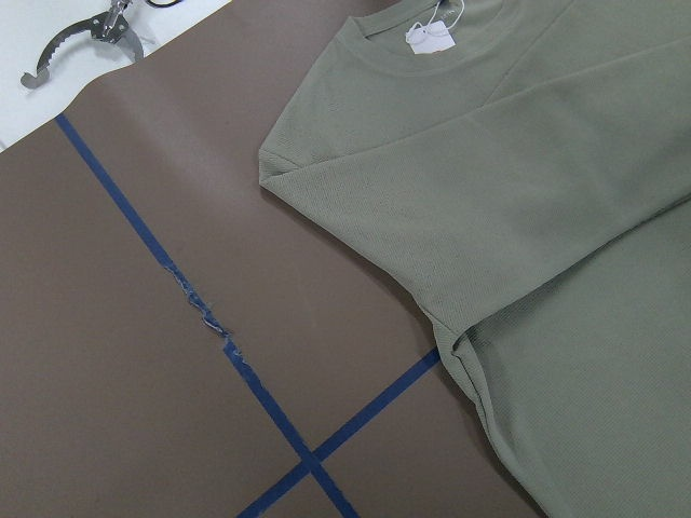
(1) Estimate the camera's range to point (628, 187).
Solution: Approximately 16.9 inches
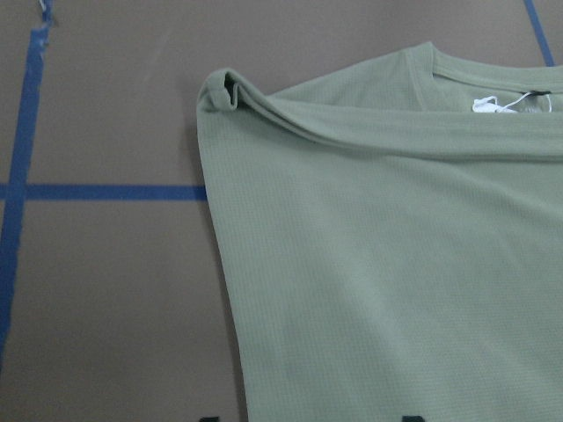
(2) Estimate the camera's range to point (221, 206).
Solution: Approximately 9.6 inches
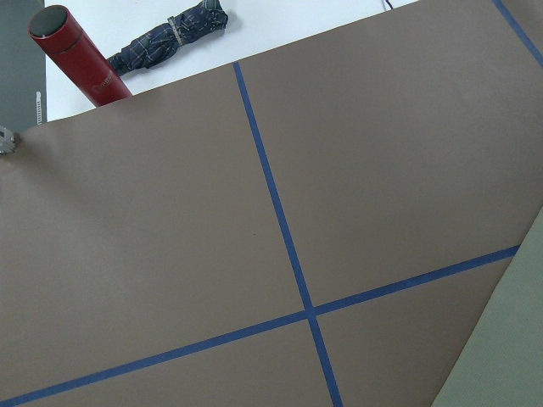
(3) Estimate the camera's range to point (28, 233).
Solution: Approximately 22.1 inches
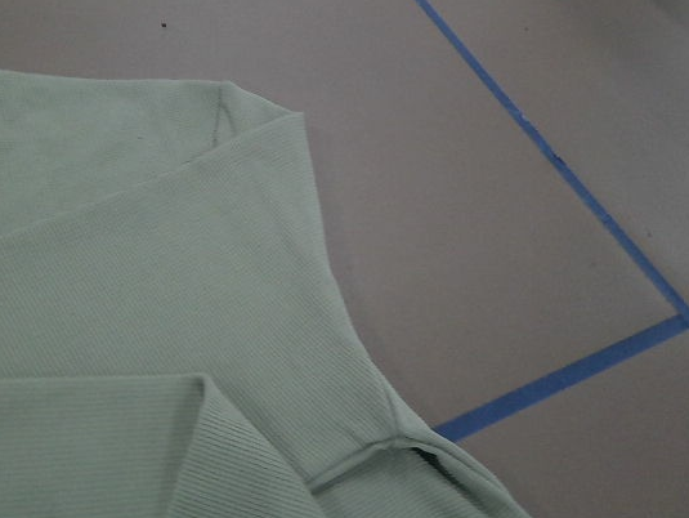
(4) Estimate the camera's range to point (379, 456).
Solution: Approximately 10.6 inches
